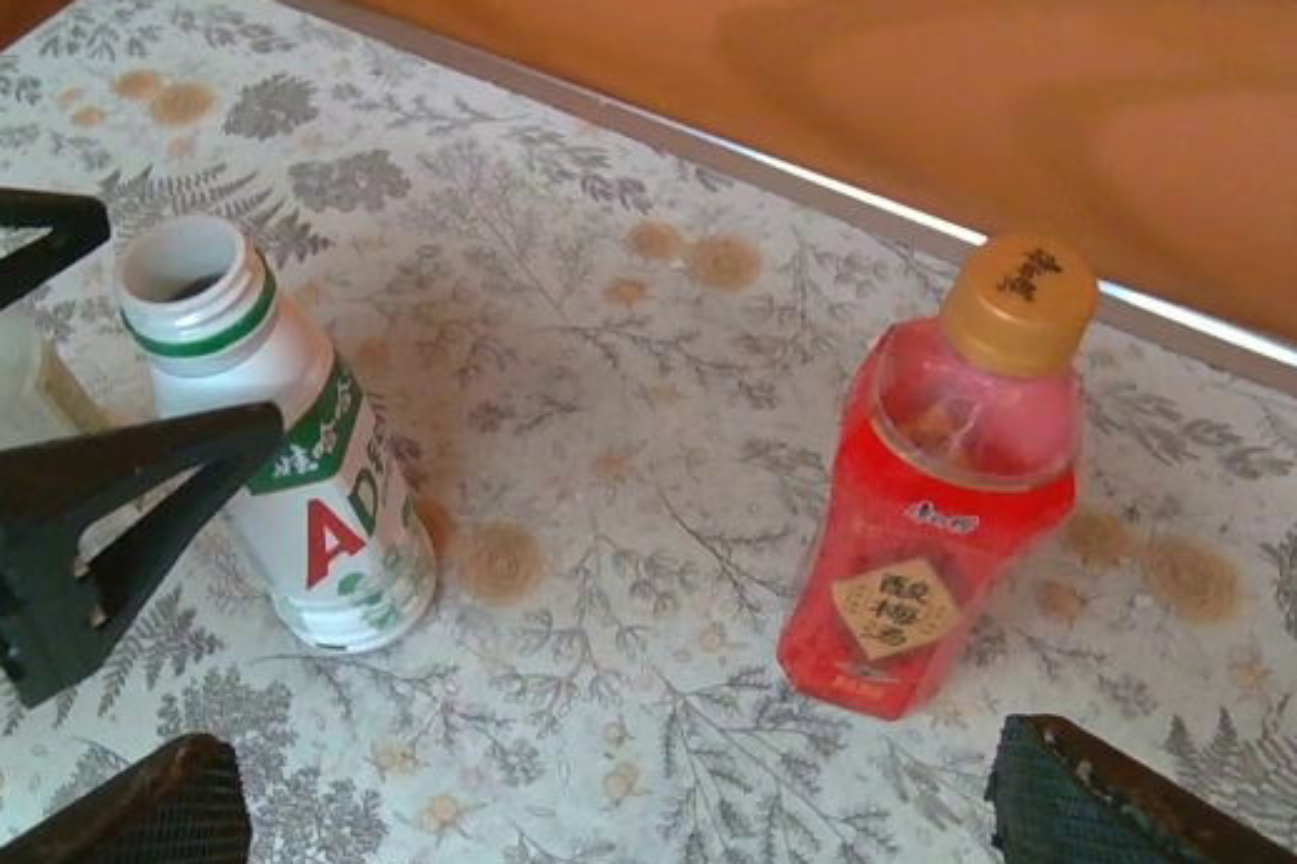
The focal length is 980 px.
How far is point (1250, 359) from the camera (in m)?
0.47
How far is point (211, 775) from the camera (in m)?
0.09
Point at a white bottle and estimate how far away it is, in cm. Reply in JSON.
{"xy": [336, 542], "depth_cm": 33.0}
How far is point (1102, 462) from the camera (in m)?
0.44
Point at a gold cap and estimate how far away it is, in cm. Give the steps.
Pixel: (1022, 304)
Edge pixels: (988, 368), (1052, 240)
Size in the image = √((1052 - 988)² + (368 - 240)²) = 143 px
Real size ≈ 3.2 cm
Depth = focal length × real size / size in the image = 980 × 3.2 / 143 = 21.9 cm
